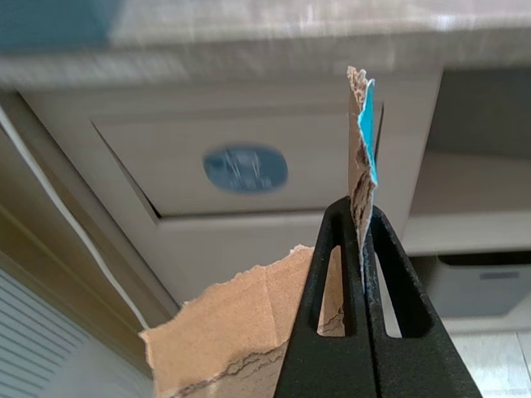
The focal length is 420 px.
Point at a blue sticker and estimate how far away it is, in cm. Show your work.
Location: (245, 166)
Opposite edges: (204, 168), (287, 168)
Span in pixels = 287 - 204 = 83 px
True span: about 9.9 cm
Distance = focal length * true span / span in pixels = 420 * 9.9 / 83 = 50.1 cm
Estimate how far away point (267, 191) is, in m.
0.552
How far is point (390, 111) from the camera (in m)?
0.427
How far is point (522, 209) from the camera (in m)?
0.739
